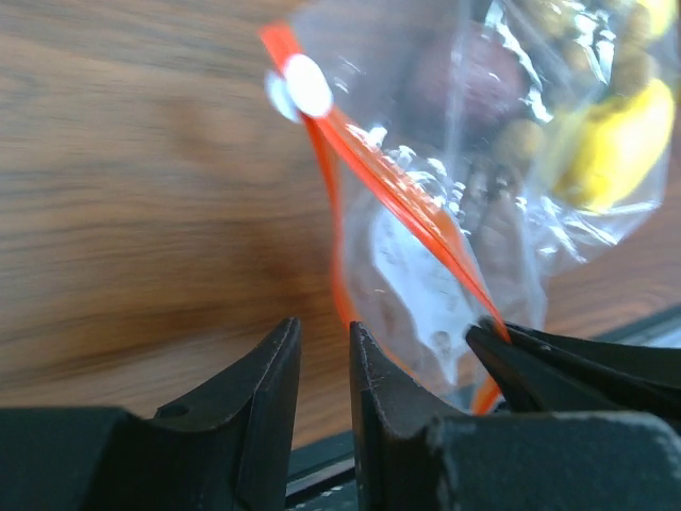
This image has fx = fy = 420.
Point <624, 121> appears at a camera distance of 252 mm.
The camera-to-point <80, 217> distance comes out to 155 mm.
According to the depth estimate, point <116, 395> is 175 mm from the camera.
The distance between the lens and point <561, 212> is 312 mm.
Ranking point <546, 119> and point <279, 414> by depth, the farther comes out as point <546, 119>.
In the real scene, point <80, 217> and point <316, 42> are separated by 127 mm, point to point.
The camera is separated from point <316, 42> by 191 mm.
